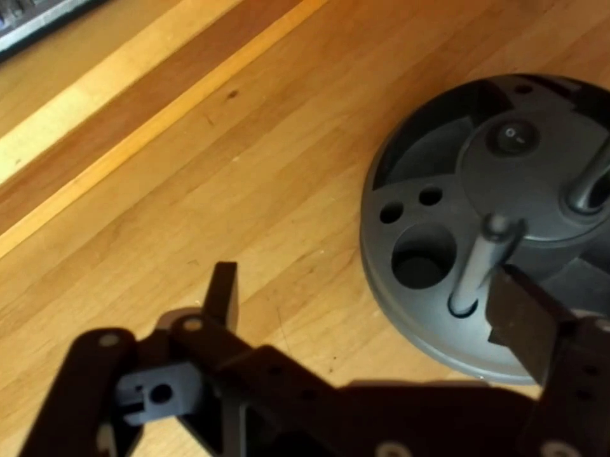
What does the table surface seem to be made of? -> Light brown wood
Is pixel column 184, row 270 farther from the camera than the slim grey pen at column 476, row 270? True or false? -> true
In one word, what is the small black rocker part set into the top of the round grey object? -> Switch
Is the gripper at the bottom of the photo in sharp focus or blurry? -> Somewhat blurry
Give the depth of pixel column 480, row 434 relative to the camera. -> 85 millimetres
